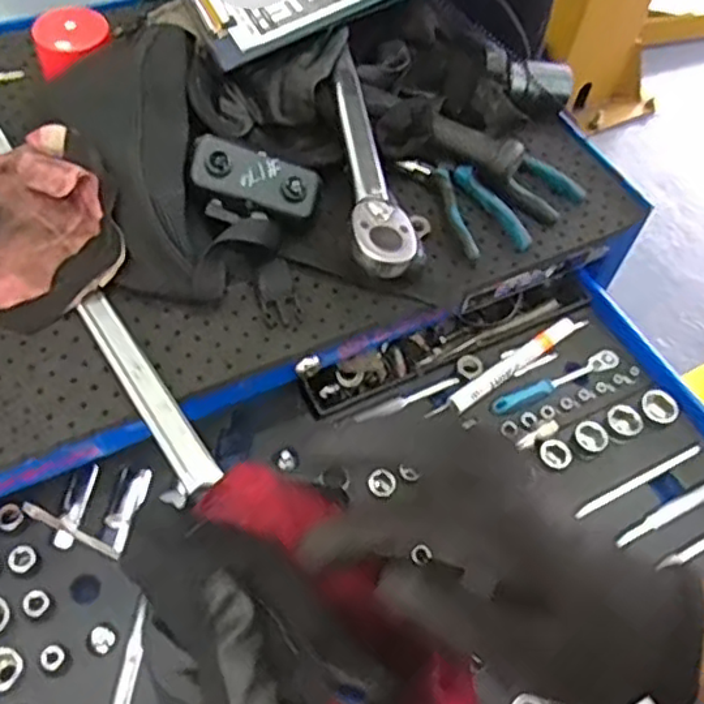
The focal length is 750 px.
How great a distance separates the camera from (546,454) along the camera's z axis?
0.593 m

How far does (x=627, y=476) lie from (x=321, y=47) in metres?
0.446

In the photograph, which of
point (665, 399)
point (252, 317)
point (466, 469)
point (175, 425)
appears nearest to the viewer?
point (466, 469)

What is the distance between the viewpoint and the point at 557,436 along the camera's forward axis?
0.599 m

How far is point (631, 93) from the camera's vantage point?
89.78 inches

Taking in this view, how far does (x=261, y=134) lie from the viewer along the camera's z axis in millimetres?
654

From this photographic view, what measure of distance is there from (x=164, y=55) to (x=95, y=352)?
261 mm

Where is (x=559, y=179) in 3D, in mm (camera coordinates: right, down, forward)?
(178, -148, 644)

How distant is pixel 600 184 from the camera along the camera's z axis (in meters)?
0.662

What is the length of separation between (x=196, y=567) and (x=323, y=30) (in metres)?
0.498

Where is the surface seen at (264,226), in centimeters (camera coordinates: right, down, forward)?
(-6.7, -9.6, 57.1)

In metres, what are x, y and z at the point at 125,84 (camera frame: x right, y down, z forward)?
(-0.178, -0.211, 0.591)

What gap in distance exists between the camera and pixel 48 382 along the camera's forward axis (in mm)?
516

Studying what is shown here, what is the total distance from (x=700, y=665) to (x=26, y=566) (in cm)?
42.6

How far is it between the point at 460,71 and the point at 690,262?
139.5 centimetres

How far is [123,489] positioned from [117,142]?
0.255 m

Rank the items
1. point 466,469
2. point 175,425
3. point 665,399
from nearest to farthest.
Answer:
point 466,469 < point 175,425 < point 665,399

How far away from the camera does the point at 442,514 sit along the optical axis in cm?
29.3

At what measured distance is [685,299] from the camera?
1800mm

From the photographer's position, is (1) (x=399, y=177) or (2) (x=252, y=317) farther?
(1) (x=399, y=177)

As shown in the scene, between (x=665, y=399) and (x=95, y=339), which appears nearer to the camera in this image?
(x=95, y=339)

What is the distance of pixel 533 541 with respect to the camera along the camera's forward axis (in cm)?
28.4

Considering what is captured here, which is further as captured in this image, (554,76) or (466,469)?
(554,76)
